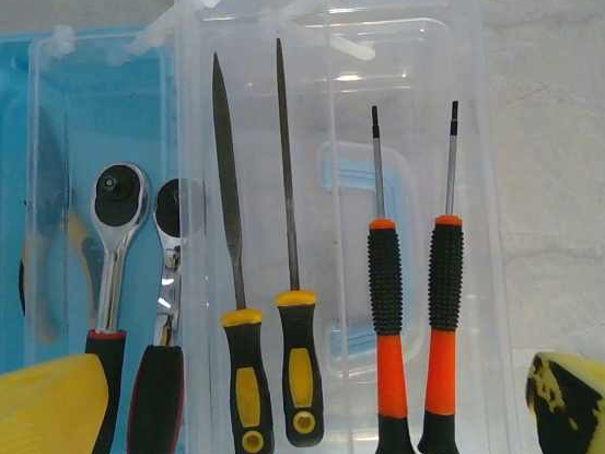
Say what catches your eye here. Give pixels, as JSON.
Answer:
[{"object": "clear plastic lid", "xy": [423, 66]}]

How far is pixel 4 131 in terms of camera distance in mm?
306

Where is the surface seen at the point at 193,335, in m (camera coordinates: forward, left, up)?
(0.211, 0.053, -0.053)

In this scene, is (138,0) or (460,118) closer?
(460,118)

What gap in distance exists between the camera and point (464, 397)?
11.19 inches

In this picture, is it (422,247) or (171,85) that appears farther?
(422,247)

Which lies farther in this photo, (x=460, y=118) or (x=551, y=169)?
(x=551, y=169)

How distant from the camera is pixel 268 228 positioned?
29.7cm

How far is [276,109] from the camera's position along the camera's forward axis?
30.2 cm

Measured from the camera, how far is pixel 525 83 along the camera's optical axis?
0.296m

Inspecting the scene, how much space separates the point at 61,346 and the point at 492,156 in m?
0.321

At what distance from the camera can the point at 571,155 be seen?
0.291 meters

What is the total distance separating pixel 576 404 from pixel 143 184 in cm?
19.5

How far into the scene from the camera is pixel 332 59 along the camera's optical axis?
30.4 centimetres

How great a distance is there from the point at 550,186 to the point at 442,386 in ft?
0.626

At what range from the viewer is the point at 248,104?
0.304 meters

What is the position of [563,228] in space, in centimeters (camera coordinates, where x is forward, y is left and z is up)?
(28.8, -17.8, -0.1)

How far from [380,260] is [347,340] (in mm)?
129
